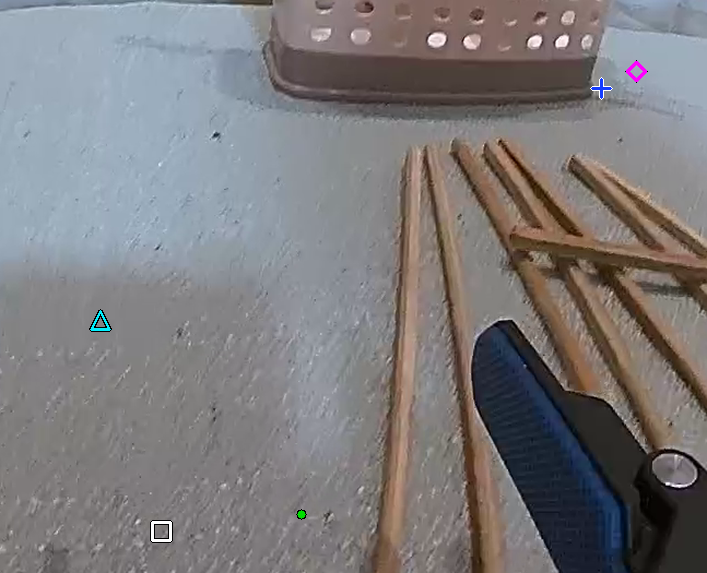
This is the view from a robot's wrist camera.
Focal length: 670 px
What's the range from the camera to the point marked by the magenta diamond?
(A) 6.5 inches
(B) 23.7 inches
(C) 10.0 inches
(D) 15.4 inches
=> D
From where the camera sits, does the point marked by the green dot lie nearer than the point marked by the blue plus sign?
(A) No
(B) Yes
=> B
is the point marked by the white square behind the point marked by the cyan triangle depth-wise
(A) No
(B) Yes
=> A
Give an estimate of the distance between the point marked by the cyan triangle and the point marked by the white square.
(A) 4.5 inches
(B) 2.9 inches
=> B
